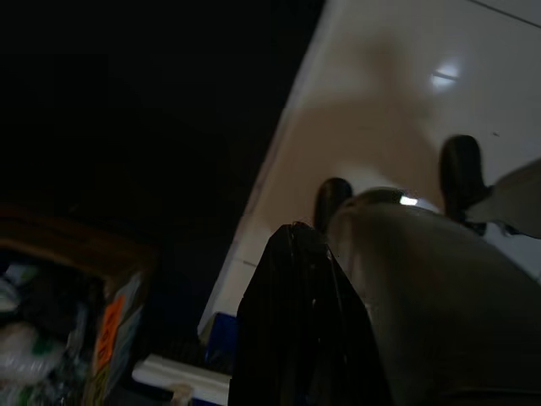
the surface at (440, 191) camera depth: 67.5 centimetres
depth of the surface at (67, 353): 57.2 centimetres
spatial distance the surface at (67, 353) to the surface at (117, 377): 14.2 centimetres
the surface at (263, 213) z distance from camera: 67.0 centimetres
